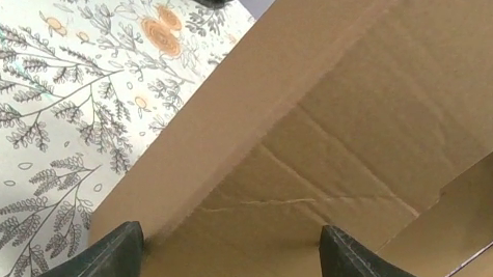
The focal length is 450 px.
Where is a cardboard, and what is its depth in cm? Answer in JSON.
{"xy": [419, 45], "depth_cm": 12.2}
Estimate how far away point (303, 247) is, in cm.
15.5
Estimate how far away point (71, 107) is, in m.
0.242
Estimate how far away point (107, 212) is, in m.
0.194
